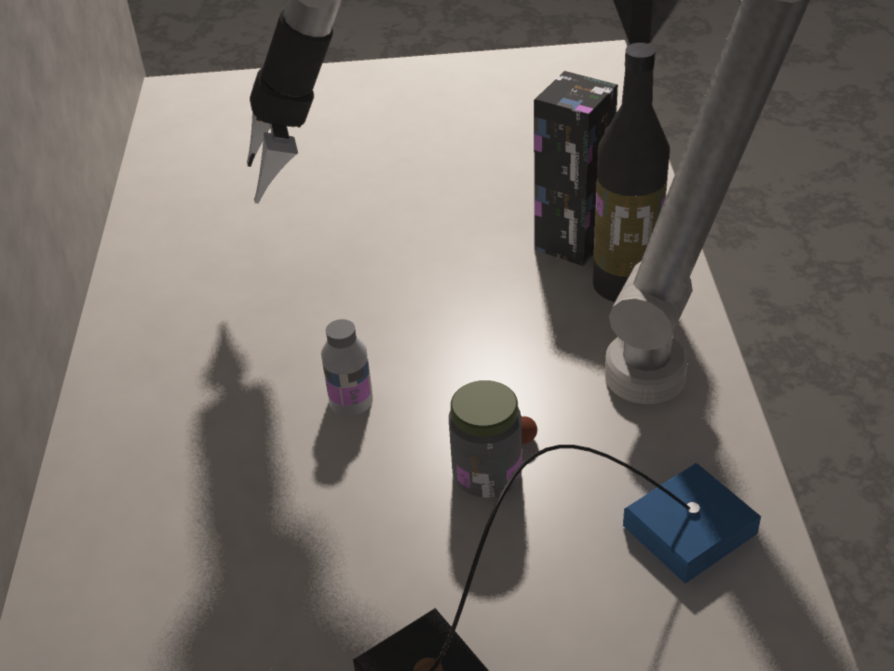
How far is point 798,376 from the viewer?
222.1cm

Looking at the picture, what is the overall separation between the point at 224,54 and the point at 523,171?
1998mm

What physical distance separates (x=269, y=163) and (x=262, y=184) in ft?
0.128

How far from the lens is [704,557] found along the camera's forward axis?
3.390ft

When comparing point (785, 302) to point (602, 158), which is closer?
point (602, 158)

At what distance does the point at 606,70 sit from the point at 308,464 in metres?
0.854

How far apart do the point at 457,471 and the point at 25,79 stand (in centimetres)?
62.5

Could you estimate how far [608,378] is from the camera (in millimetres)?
1221

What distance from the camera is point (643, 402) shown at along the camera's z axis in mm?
1203

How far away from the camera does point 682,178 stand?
3.394 feet

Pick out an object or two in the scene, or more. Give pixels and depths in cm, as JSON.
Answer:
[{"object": "jar", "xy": [484, 437], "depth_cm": 107.0}]

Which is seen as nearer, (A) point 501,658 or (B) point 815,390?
(A) point 501,658

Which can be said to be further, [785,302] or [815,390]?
[785,302]

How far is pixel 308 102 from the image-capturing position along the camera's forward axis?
3.987 ft

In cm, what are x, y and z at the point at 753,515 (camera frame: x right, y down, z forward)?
(28.0, 16.5, 105.7)

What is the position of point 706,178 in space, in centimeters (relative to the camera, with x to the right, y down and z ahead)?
(22.8, -13.8, 101.7)

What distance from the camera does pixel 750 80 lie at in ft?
3.088

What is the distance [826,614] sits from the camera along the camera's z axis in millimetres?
1010
